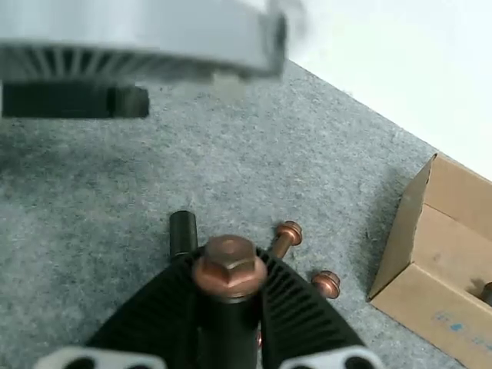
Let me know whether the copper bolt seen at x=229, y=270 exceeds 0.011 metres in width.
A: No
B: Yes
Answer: B
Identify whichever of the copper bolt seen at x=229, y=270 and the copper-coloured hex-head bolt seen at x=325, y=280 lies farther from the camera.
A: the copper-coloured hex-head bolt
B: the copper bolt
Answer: A
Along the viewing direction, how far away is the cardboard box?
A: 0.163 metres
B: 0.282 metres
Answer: B
